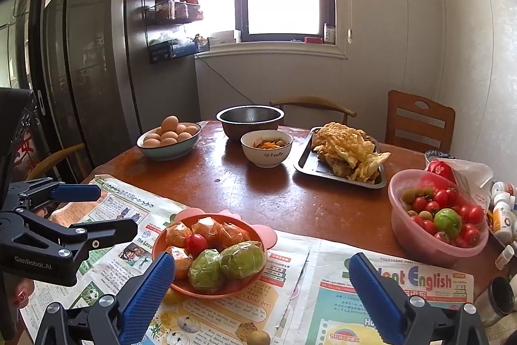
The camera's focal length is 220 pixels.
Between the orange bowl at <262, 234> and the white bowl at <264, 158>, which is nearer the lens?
the orange bowl

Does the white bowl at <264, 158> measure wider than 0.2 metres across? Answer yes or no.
no

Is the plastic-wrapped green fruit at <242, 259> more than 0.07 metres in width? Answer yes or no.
no

